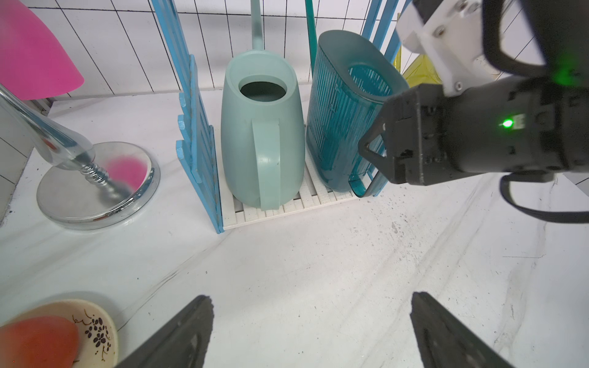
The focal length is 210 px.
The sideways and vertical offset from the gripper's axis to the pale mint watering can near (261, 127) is 4.1 centimeters to the left and 4.0 centimeters up.
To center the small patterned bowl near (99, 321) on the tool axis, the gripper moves 23.0 centimeters to the left and 14.8 centimeters down.
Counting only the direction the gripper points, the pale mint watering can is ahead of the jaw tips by 15.1 centimeters.
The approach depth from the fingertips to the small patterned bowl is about 8.0 centimeters.
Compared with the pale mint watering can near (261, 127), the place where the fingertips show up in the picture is lower.
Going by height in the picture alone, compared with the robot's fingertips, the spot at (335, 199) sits higher.
